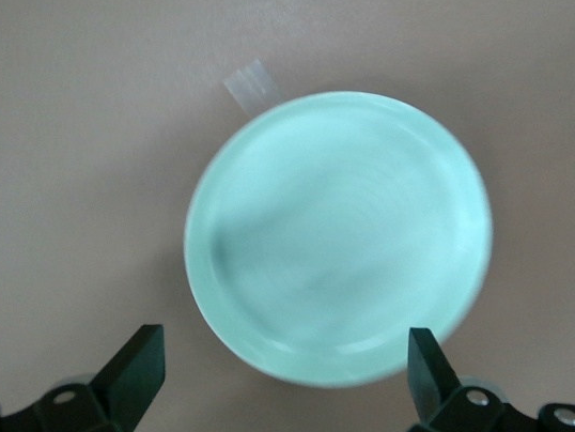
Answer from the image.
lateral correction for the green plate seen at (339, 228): right
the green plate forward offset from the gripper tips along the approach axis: 8.6 centimetres
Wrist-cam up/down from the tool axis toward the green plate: up
